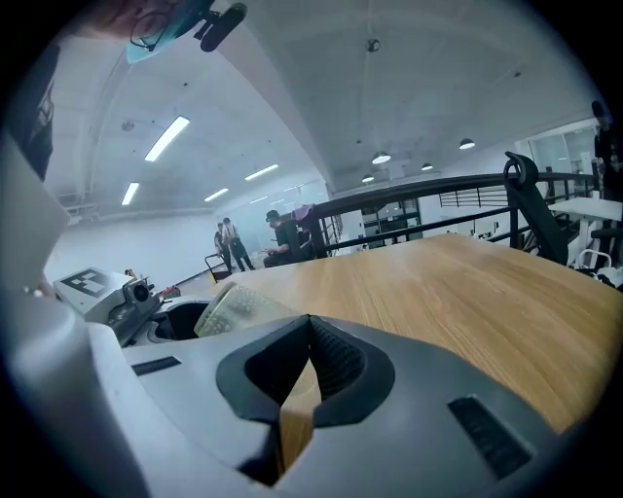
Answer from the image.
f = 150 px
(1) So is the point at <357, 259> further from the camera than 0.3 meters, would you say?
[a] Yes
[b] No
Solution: a
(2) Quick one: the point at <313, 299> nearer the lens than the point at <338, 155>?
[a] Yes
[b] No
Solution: a
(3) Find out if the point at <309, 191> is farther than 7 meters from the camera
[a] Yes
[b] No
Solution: b
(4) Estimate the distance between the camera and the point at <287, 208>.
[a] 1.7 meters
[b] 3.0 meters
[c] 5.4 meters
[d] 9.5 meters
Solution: c
